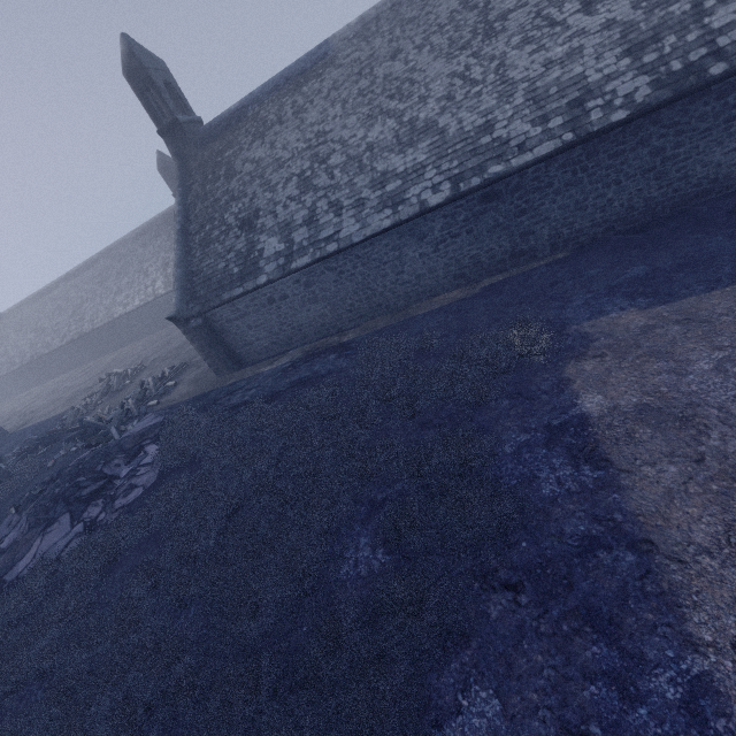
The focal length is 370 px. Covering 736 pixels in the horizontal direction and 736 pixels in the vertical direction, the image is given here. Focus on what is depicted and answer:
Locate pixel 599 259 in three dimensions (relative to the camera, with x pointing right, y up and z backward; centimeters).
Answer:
(631, 296, -1002)

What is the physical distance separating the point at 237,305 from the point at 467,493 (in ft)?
39.3

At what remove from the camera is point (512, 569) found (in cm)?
472

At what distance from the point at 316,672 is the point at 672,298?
9.05 metres

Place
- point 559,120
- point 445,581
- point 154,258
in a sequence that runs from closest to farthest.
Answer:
point 445,581 < point 559,120 < point 154,258

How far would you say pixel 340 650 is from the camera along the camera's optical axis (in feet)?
15.0

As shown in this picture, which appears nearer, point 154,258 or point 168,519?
point 168,519

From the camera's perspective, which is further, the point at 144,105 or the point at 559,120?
the point at 144,105

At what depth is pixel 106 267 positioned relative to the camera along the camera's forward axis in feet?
129

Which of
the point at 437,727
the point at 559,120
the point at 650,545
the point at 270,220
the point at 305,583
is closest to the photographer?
the point at 437,727

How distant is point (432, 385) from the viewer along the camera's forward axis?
7.85 m

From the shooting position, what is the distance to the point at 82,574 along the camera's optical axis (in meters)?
8.30

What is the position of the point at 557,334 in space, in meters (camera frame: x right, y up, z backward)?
(4.22, 0.76, -8.22)

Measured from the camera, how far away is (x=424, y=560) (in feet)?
16.8

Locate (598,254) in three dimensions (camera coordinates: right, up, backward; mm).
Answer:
(6427, 3157, -10258)

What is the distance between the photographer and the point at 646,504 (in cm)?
464

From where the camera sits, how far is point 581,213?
10719 mm

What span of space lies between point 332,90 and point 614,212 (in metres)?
10.8

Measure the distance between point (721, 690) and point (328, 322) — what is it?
12.8m

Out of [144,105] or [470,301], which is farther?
[144,105]

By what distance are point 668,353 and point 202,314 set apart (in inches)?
586

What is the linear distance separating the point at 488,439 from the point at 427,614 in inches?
110

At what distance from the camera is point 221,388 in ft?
49.6
